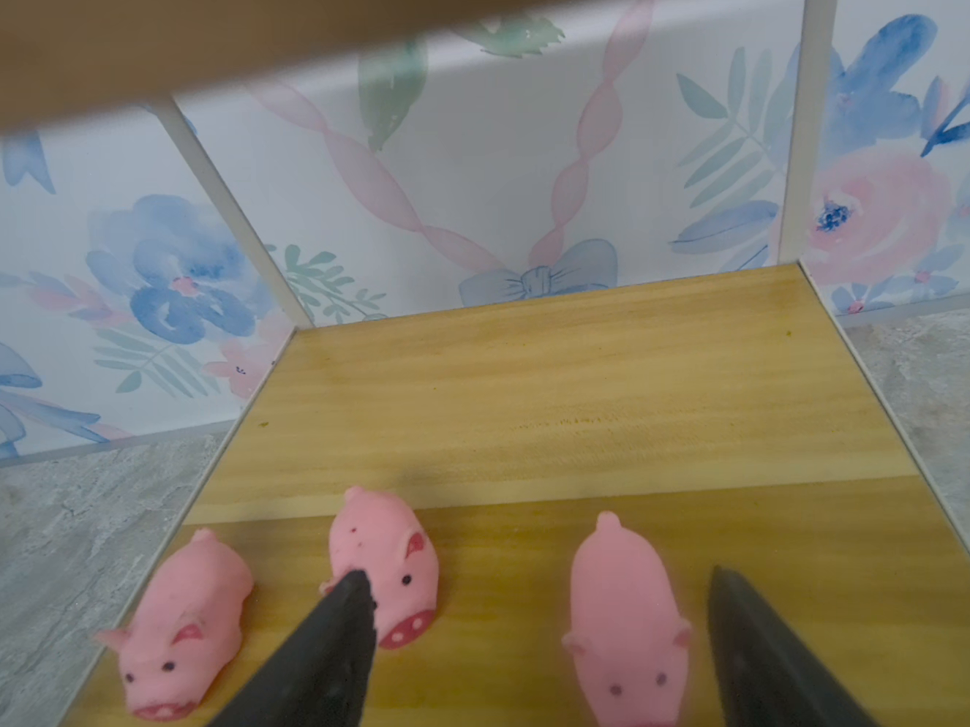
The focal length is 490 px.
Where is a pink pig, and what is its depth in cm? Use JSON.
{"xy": [181, 638], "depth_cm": 14.9}
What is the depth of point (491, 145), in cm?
36.9
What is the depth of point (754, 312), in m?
0.234
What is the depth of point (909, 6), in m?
0.323
